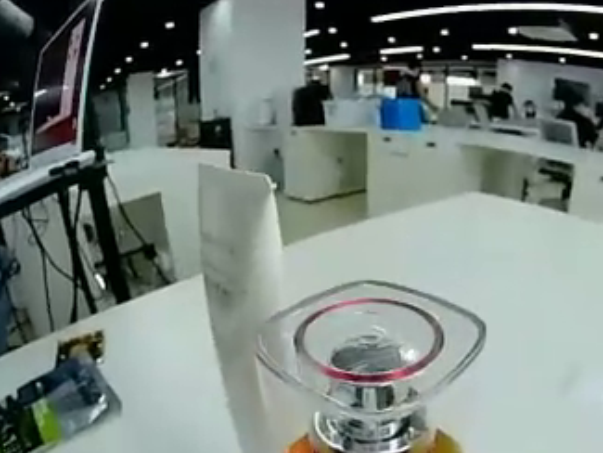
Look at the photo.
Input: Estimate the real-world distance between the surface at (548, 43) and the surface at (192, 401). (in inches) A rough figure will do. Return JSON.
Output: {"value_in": 236}
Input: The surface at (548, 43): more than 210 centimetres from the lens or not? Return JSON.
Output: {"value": true}
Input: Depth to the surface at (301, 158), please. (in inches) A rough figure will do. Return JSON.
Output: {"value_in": 142}
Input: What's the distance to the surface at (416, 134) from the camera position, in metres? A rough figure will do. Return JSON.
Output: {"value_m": 2.62}
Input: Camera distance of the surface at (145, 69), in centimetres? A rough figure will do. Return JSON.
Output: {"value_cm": 490}
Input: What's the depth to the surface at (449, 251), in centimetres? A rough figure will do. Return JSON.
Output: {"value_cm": 53}
